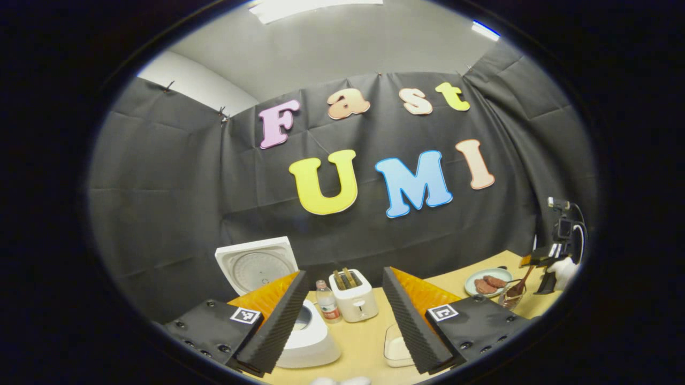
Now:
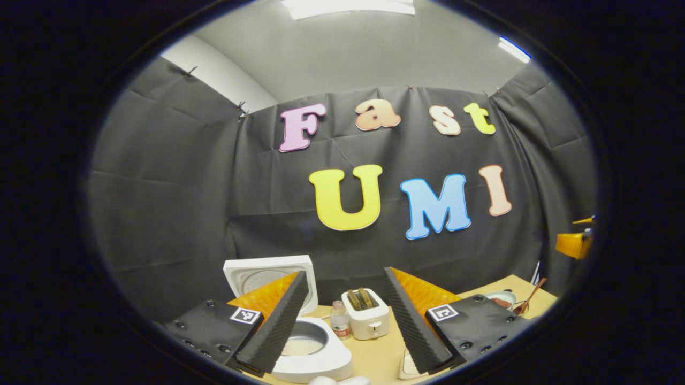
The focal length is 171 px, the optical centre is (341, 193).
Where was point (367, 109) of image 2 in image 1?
[338, 100]
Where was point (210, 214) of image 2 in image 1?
[205, 213]
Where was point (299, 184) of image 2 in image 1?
[282, 176]
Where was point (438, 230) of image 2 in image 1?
[418, 206]
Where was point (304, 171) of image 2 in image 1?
[285, 164]
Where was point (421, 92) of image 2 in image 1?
[391, 77]
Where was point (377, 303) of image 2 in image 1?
[360, 282]
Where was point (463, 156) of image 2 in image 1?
[437, 133]
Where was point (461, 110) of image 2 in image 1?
[432, 91]
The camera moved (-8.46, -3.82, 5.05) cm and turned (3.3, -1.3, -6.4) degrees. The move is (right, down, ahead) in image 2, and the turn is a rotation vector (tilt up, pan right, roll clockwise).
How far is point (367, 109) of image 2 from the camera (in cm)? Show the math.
In image 1: (338, 100)
Lens distortion: too large to triangulate
Estimated depth ≈ 90.3 cm
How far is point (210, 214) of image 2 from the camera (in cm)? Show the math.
In image 1: (205, 213)
Lens distortion: too large to triangulate
Estimated depth ≈ 73.3 cm
